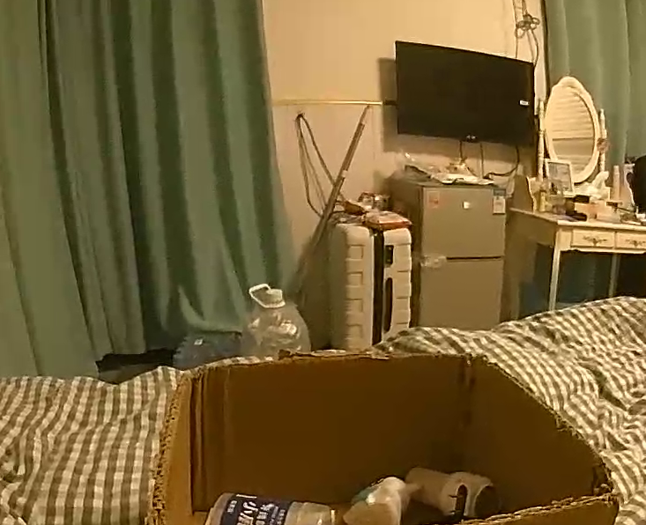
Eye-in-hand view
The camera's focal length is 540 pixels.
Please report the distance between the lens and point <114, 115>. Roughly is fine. 2.2 m
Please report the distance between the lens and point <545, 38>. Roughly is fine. 2.5 m
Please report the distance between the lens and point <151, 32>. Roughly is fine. 2.2 m
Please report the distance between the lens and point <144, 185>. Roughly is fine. 2.3 m
